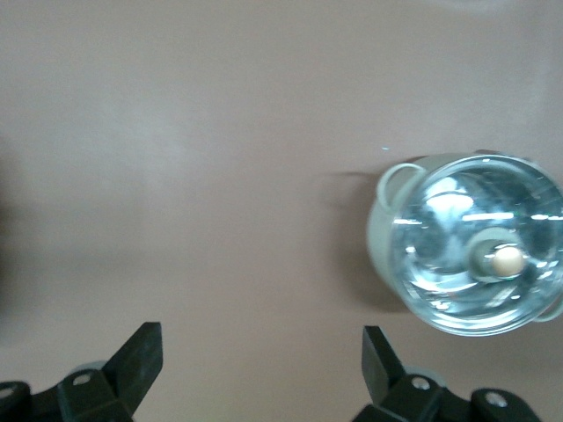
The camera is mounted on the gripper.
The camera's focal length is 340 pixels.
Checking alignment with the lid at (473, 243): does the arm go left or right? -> right
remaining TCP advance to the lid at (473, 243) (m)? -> 0.249m
